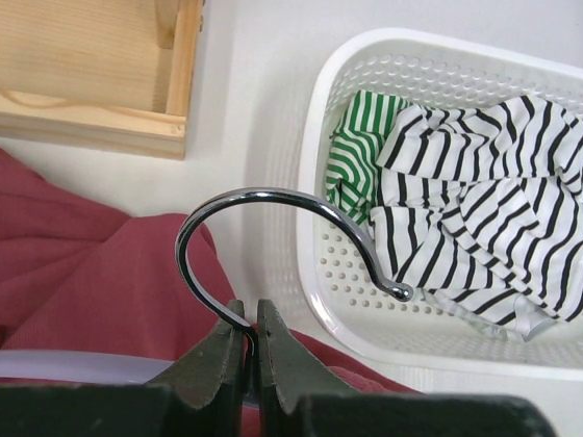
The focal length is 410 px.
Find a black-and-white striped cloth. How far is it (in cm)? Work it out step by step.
Location: (481, 208)
Edge pixels: (482, 110), (482, 316)
Size in the image = 316 - 110 = 206 px
Real size ≈ 17.6 cm
Depth = focal length × real size / size in the image = 410 × 17.6 / 206 = 35.0 cm
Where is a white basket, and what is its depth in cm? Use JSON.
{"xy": [330, 260], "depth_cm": 35.5}
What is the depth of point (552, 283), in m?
0.357
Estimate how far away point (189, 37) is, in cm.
30.0
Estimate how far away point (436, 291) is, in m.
0.345
